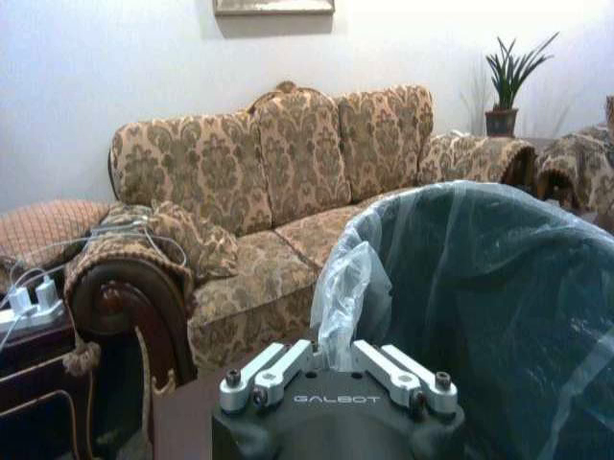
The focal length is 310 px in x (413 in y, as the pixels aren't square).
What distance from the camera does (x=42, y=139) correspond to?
64.28 inches

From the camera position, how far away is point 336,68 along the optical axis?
7.527 feet

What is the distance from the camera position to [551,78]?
3108 mm

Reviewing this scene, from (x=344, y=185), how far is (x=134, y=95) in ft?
4.312

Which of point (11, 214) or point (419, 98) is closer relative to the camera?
point (11, 214)

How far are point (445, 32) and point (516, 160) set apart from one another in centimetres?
130.5

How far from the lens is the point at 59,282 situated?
1189 mm

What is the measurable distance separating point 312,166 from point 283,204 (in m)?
0.263

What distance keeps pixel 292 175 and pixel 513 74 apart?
2.185 m

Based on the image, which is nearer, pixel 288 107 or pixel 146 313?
pixel 146 313

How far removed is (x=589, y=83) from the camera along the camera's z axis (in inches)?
114.31

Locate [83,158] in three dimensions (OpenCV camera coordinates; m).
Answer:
(-1.264, -0.305, 1.723)

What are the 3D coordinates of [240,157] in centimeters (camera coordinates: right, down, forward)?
(-40.6, -32.0, 178.9)

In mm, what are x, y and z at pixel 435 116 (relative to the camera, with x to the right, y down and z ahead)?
(1110, -775, 2782)

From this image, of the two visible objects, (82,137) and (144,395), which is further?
(82,137)

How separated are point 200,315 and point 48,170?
1204 millimetres

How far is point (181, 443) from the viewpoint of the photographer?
0.634 metres

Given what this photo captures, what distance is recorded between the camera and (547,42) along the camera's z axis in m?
3.094

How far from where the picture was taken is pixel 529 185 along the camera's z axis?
190.5 centimetres

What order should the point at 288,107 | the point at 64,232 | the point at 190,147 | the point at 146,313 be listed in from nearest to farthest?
1. the point at 146,313
2. the point at 64,232
3. the point at 190,147
4. the point at 288,107

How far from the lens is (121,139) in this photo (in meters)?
1.532

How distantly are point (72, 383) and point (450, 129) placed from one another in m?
2.921

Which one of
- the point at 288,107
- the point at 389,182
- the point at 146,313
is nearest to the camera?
the point at 146,313
